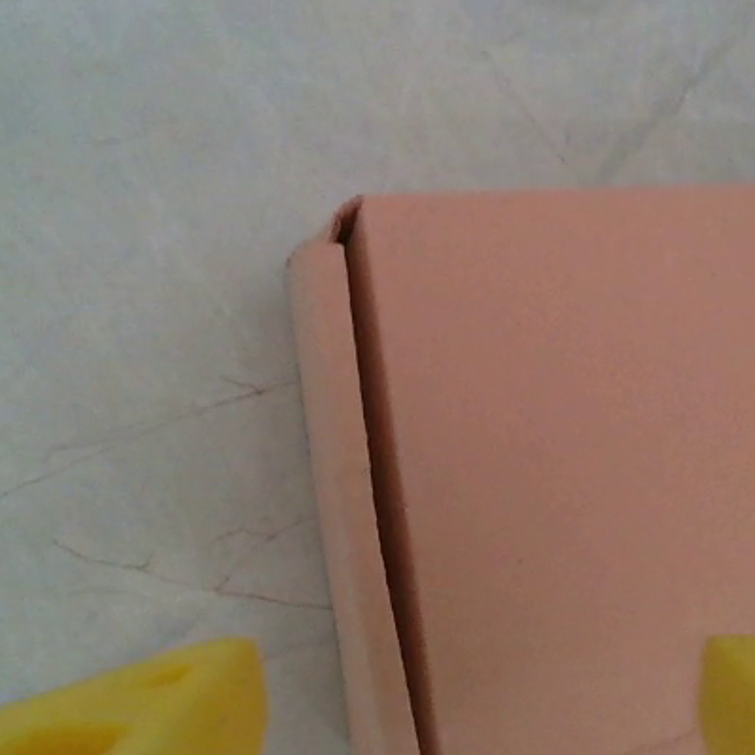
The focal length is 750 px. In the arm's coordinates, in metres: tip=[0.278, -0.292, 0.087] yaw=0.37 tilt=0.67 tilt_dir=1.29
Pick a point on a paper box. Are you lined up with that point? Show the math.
Paper box: at (655, 487)
Going straight down, the gripper lands at: (390, 617)
Error right in the image ≈ 0.050 m
Error up in the image ≈ 0.020 m
Image right, in the arm's axes = (cos(yaw), sin(yaw)) = (cos(0.37), sin(0.37)) = (0.932, 0.362)
Image up, in the arm's axes = (-sin(yaw), cos(yaw)) = (-0.362, 0.932)
Move = error right × image right + error up × image up = 0.050 × (0.932, 0.362) + 0.020 × (-0.362, 0.932) = (0.039, 0.037) m
New position = tip + move = (0.278, -0.292) + (0.039, 0.037) = (0.317, -0.255) m
Distance to move = √(0.039² + 0.037²) = 0.054 m
Lined up (within 0.02 m)? 0.054 ≥ 0.02, so no
